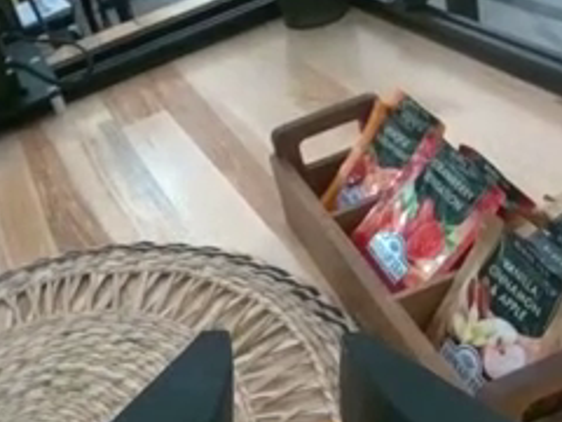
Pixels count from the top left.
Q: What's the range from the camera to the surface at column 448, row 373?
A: Approximately 30cm
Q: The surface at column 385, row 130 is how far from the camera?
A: Approximately 45cm
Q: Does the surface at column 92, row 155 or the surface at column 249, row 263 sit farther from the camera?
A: The surface at column 92, row 155
